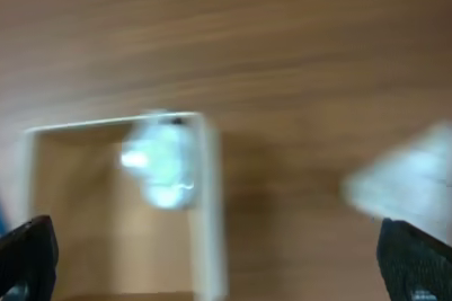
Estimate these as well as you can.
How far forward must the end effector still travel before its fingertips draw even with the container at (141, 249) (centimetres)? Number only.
24.7
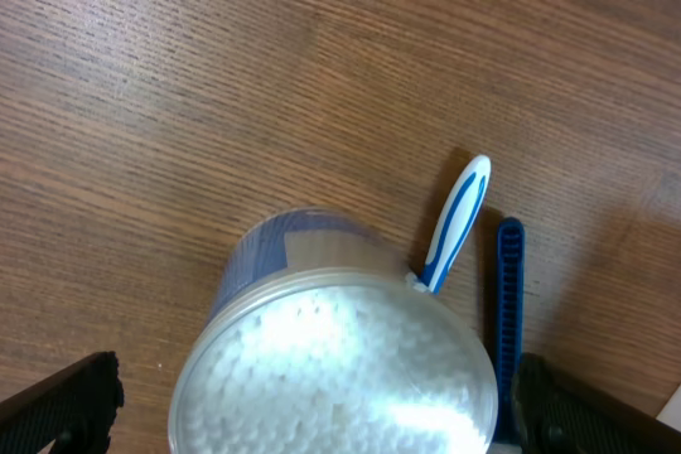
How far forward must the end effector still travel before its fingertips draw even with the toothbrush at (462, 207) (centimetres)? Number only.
8.2
